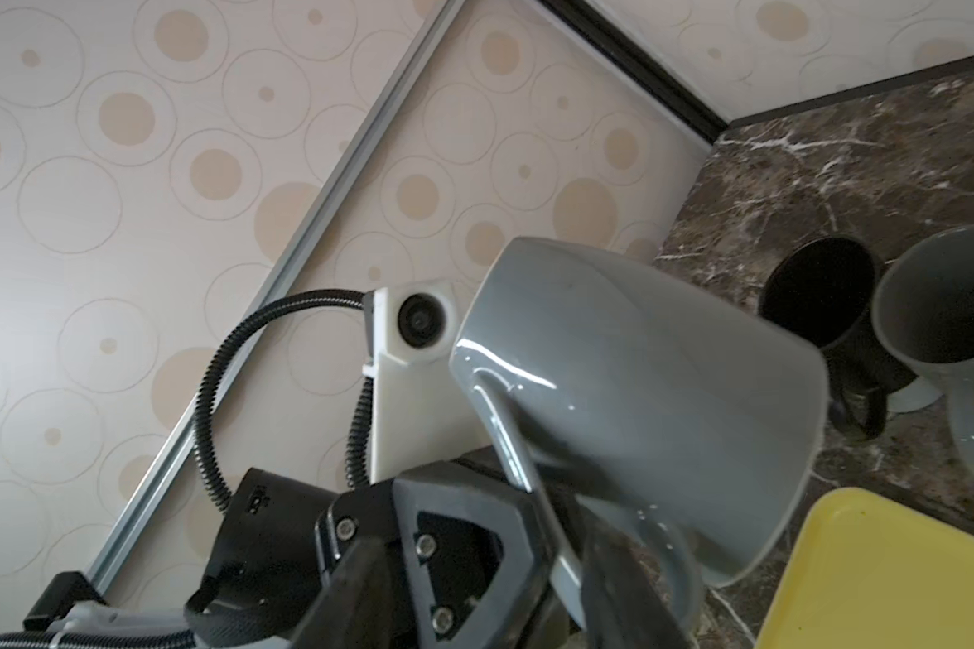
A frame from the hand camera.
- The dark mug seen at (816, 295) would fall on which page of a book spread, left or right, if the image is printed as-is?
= right
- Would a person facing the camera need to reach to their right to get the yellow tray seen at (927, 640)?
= no
